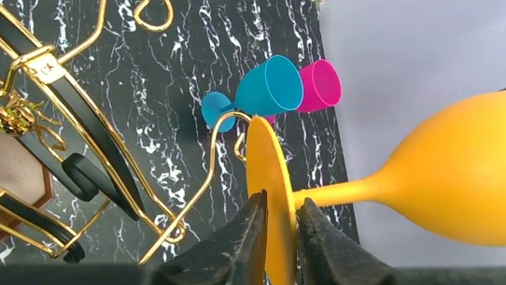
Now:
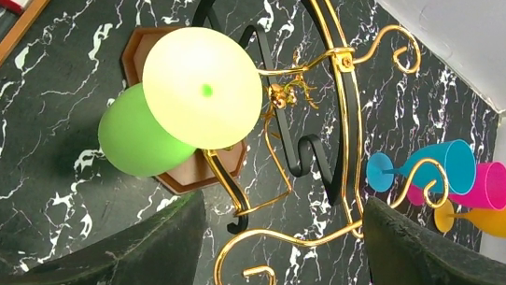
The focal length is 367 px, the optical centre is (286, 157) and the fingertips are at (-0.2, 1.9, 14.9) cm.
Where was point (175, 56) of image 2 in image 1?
out of view
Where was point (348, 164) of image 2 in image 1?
[123, 181]
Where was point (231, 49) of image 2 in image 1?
out of view
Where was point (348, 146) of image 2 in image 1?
[110, 164]
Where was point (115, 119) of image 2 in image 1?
out of view
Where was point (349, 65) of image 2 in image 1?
[53, 71]
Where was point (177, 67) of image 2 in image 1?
out of view
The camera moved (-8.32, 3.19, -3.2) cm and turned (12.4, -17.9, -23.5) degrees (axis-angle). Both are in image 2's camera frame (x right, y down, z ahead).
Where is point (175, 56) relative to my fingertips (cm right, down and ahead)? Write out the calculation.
Match in image 1: out of view, so can't triangulate
Estimated depth ≈ 21.2 cm
Right of the camera = (x − centre x) × depth / focal length = (175 − 286) × 21.2 / 367 = -6.4 cm
Down from the camera = (y − centre y) × depth / focal length = (56 − 157) × 21.2 / 367 = -5.8 cm
From the fingertips = (right, down, depth) − fingertips = (-6.4, -5.8, 21.2) − (-0.2, 1.9, 14.9) = (-6.2, -7.7, 6.3) cm
Between the fingers? no
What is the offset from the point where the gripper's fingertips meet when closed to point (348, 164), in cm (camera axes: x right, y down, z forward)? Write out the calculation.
Match in image 1: (123, 181)
Lens distortion: small
Corrected for the turn = (123, 181) rotated by (-12.4, 17.9, 23.5) degrees = (231, 215)
Parallax in x = 231 − 348 = -117 px
Pixels from centre = 231 − 286 = -55 px
Depth = (focal length × move right − pixels from centre × move ahead) / parallax = (367 × (-8.32) − (-55) × (-3.2)) / (-117) = (-3053.44 − 176) / (-117) = -3229.44 / (-117) = 27.6 cm
Right of the camera = (x − centre x) × depth / focal length = (348 − 286) × 27.6 / 367 = 4.7 cm
Down from the camera = (y − centre y) × depth / focal length = (164 − 157) × 27.6 / 367 = 0.5 cm
From the fingertips = (right, down, depth) − fingertips = (4.7, 0.5, 27.6) − (-0.2, 1.9, 14.9) = (4.9, -1.4, 12.7) cm
Between the fingers? no
